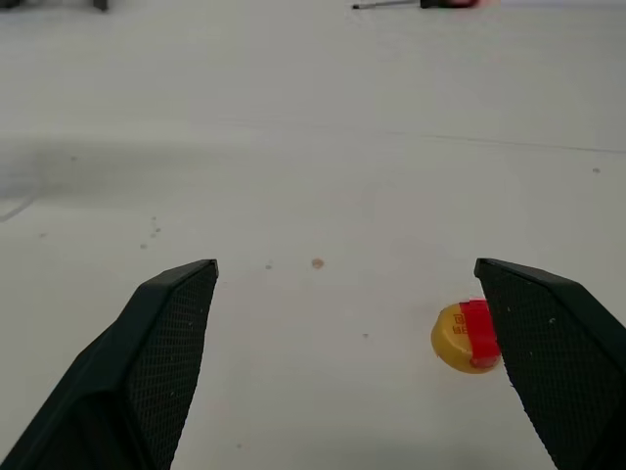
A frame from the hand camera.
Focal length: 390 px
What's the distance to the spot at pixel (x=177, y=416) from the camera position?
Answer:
The camera sees the spot at pixel (x=177, y=416) at a depth of 0.074m.
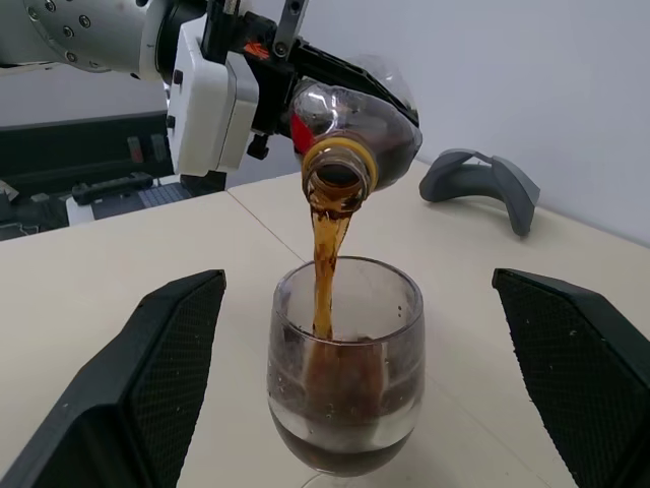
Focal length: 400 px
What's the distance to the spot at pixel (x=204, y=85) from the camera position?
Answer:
The camera sees the spot at pixel (x=204, y=85) at a depth of 0.141m.
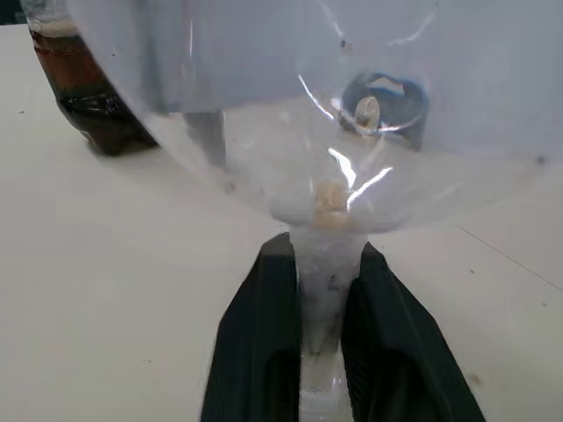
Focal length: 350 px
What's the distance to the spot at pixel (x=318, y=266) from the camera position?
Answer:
The camera sees the spot at pixel (x=318, y=266) at a depth of 0.071m.
